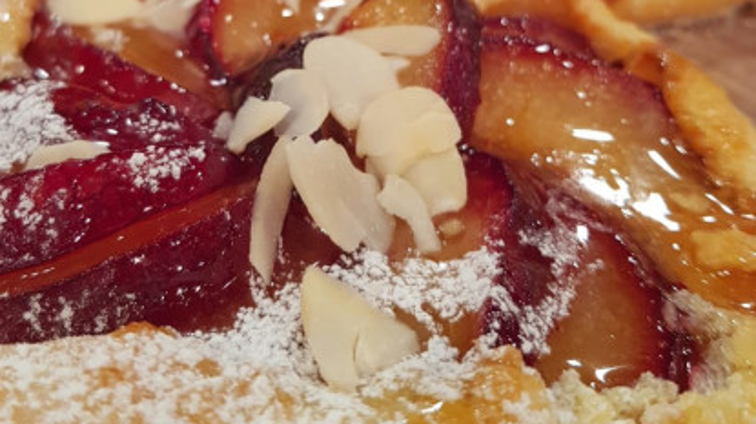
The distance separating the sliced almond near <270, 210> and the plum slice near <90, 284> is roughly 2.6 cm.
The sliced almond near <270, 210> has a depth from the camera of 19.7 cm.
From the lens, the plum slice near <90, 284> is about 18.8 cm away.
